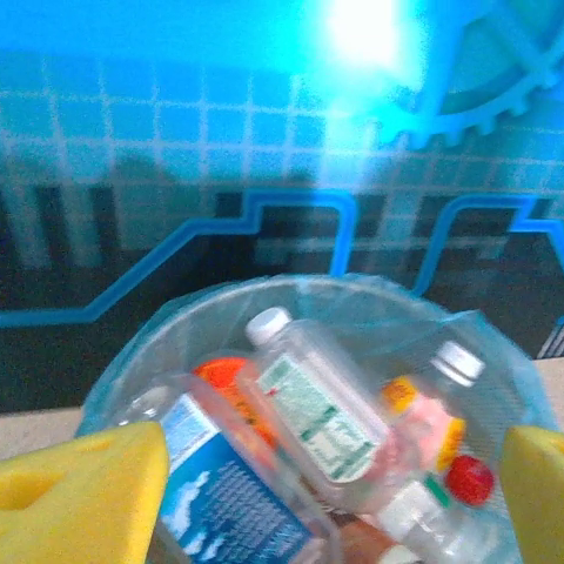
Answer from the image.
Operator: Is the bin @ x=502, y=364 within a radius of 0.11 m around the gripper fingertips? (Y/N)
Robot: N.
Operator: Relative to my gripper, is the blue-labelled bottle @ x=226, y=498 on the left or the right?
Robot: Left.
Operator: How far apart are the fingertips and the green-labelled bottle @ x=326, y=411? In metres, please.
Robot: Roughly 0.161 m.
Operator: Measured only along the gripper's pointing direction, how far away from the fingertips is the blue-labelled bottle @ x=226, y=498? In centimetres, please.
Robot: Roughly 6.0 cm.
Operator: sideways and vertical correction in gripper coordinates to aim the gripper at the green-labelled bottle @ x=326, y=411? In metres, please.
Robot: Left by 0.003 m, down by 0.104 m.
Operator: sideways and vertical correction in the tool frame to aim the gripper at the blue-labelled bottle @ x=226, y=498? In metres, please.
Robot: Left by 0.044 m, down by 0.095 m.
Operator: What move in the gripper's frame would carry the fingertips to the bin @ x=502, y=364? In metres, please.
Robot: Right by 0.110 m, down by 0.110 m, forward by 0.174 m.
